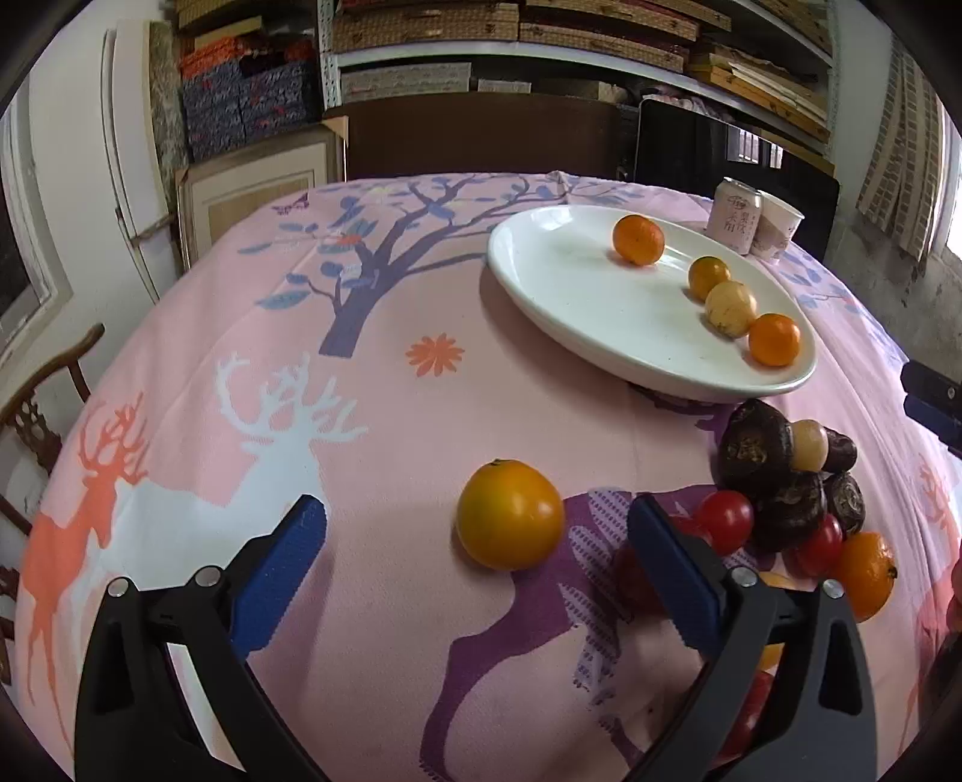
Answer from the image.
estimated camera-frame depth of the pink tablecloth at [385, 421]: 17.6 centimeters.
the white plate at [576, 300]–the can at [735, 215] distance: 29.8 centimeters.
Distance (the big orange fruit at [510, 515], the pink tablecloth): 8.9 centimeters.
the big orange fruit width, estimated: 3.7 centimeters.
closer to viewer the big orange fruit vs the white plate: The big orange fruit.
